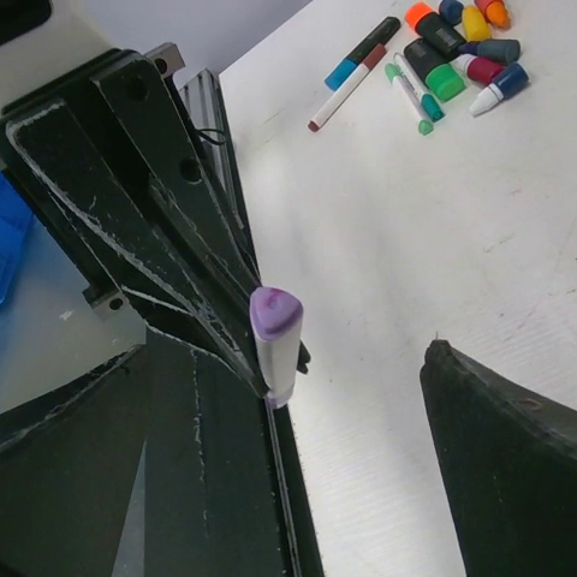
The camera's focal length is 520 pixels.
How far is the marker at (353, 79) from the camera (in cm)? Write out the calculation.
True size ≈ 12.1 cm
Edges: (310, 128), (384, 46)
Apparent size = √((384 − 310)² + (128 − 46)²) = 110 px
Depth = focal length × true size / apparent size = 520 × 12.1 / 110 = 57.2 cm
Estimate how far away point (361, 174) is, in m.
0.495
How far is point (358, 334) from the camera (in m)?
0.405
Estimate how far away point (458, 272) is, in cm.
38.2
